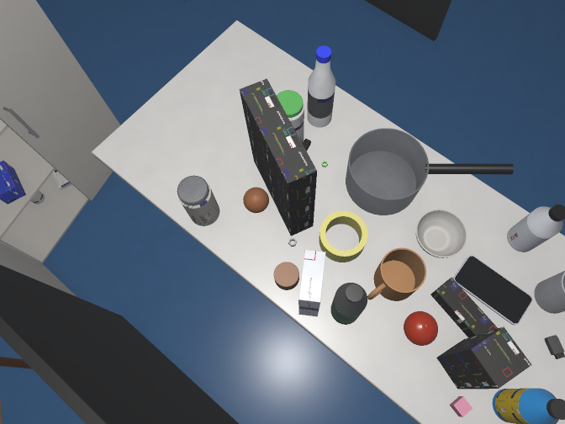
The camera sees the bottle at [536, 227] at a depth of 0.87 m.
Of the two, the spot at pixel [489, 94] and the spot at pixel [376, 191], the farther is the spot at pixel [489, 94].
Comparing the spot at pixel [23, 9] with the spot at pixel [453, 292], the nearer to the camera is the spot at pixel [453, 292].
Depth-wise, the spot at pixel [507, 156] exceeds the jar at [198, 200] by 1.13 m.
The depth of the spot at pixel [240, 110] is 1.13 m.
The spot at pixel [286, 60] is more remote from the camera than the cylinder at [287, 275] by 0.24 m.
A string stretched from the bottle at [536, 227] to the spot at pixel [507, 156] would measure 1.31 m.
